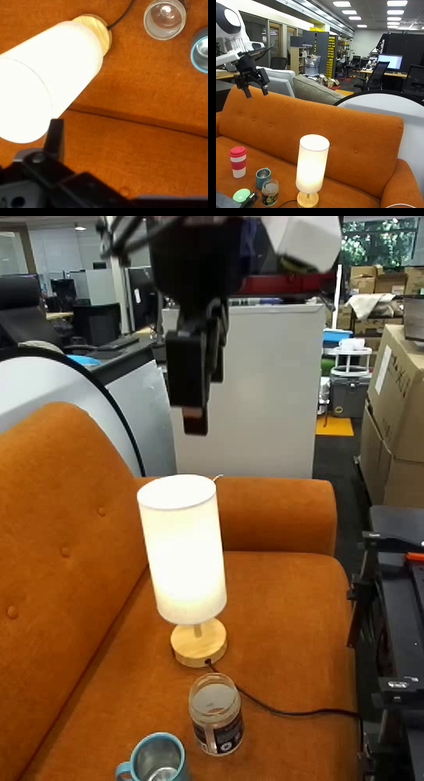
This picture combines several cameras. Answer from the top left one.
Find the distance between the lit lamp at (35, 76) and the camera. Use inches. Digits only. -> 17.3
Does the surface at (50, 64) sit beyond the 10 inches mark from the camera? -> yes
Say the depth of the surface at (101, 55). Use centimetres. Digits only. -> 68.8
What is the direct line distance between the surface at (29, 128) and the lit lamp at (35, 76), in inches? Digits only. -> 3.5
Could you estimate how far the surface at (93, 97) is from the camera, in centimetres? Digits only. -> 88.3
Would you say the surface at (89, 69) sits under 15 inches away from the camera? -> no
